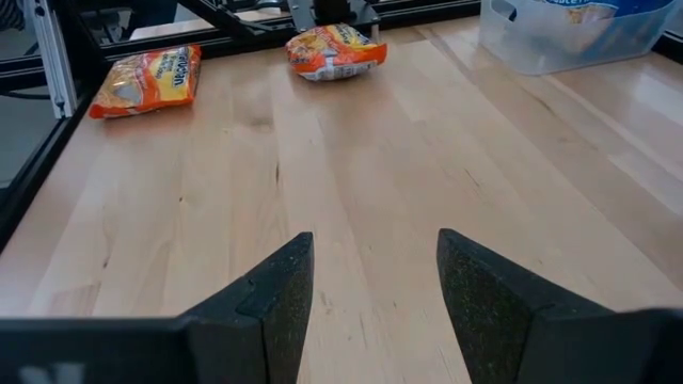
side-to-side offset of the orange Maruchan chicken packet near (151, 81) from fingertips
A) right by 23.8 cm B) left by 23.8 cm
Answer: B
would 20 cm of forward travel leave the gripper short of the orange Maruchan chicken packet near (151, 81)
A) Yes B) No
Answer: A
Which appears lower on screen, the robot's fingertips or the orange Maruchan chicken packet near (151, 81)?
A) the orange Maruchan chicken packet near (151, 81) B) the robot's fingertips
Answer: B
